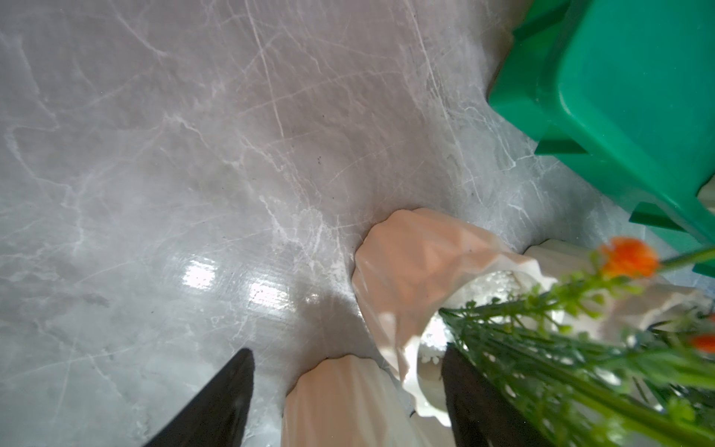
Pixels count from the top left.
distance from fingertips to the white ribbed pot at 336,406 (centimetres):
9
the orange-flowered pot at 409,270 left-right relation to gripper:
right
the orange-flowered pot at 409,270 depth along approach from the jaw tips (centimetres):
3
